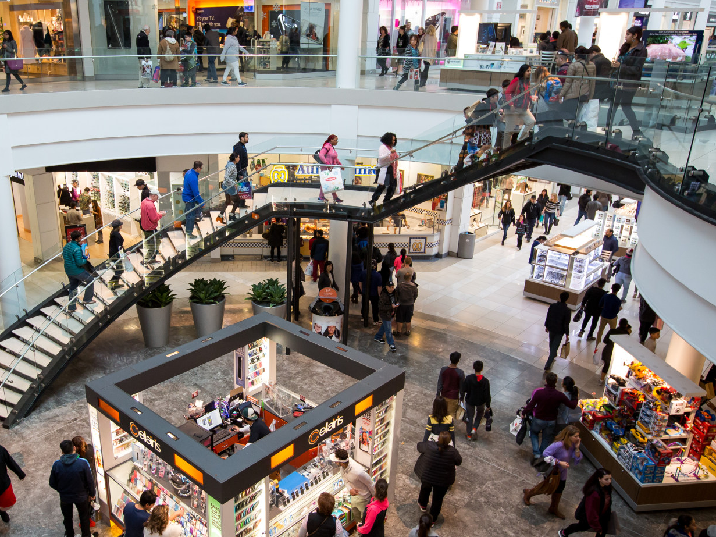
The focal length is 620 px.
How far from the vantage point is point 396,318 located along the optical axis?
43.9 feet

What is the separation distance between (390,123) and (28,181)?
10.0m

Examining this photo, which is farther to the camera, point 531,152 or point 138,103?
point 138,103

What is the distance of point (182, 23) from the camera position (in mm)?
19794

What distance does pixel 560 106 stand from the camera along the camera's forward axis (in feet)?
33.7

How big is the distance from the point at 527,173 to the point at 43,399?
12.0 m

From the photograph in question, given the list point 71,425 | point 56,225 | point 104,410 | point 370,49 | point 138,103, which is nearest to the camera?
point 104,410

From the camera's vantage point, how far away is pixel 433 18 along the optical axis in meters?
21.2

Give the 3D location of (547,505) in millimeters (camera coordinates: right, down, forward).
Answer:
(2470, 3155, 8672)

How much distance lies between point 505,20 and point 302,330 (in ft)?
99.2

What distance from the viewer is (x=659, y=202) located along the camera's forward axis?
7.93 metres

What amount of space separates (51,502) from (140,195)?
11.5 m

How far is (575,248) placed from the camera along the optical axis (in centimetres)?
1583

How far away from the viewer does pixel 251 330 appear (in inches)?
349

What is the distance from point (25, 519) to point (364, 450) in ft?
14.4

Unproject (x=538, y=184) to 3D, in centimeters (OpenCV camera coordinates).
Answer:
(697, -332, 2579)

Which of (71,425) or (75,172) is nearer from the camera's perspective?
(71,425)

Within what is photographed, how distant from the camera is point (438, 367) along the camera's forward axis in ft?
40.4

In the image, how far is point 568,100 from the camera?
33.3 feet

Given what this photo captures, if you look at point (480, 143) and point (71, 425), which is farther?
point (480, 143)

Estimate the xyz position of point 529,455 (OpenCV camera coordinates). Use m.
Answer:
(2.51, 2.81, 9.72)

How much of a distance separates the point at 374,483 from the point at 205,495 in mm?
2106

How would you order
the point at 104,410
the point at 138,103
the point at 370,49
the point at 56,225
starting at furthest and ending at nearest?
the point at 370,49
the point at 56,225
the point at 138,103
the point at 104,410
